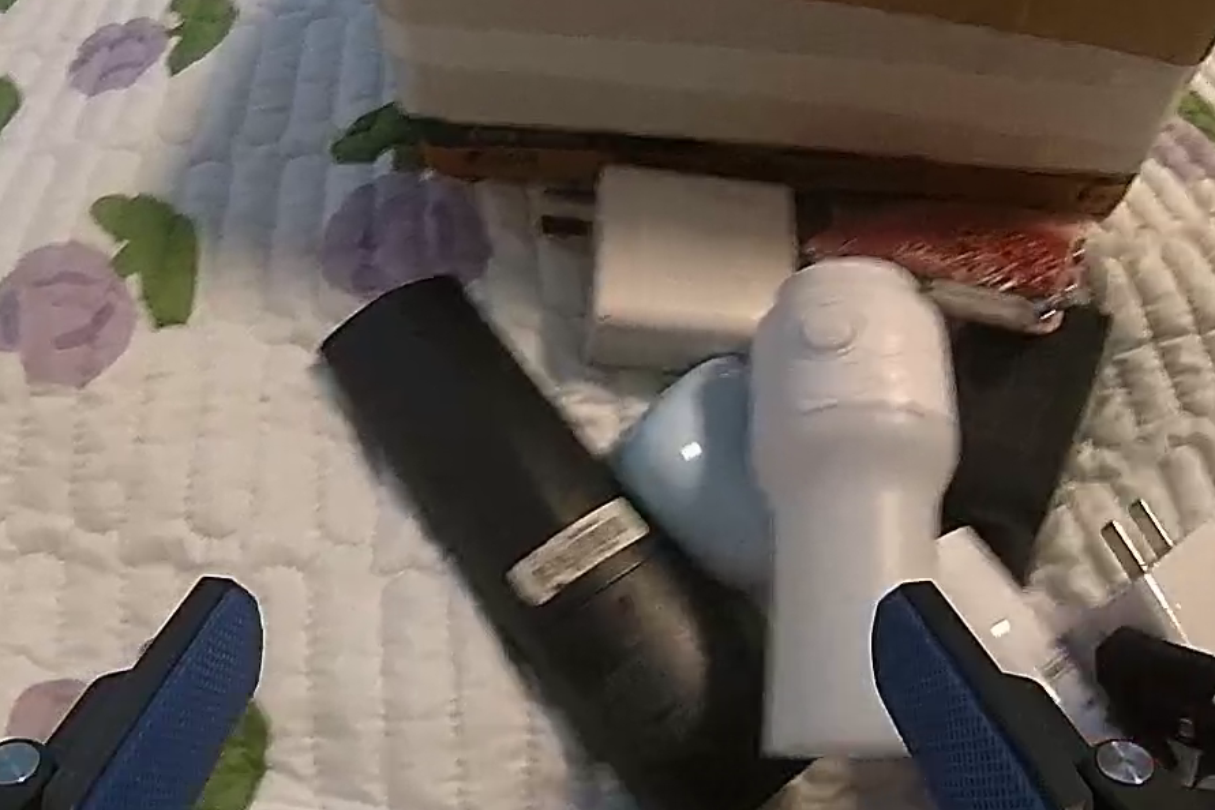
[request] Toward which side of the frame must the matte black tube be moved to get to the glossy white bottle? Say left or right.
[reply] right
[request] Is the matte black tube narrow enough for fingers limited to a 6.4 centimeters opening? (Y/N)
[reply] Y
